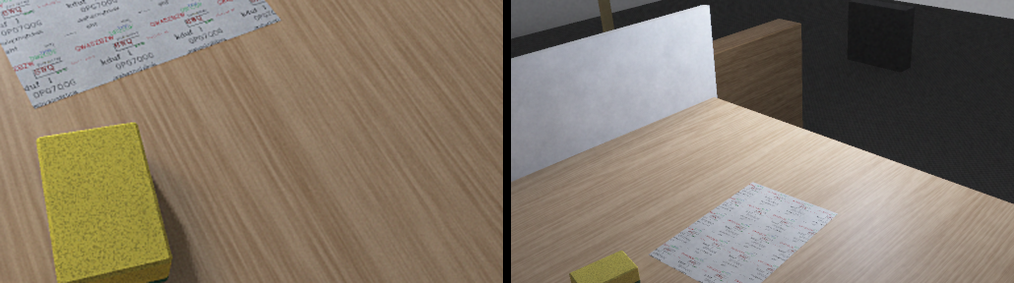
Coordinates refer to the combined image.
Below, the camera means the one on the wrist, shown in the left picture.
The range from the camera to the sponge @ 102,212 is 32cm.
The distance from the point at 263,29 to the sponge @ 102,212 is 22cm.
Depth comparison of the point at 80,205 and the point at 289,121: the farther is the point at 289,121.
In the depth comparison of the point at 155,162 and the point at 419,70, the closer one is the point at 155,162.
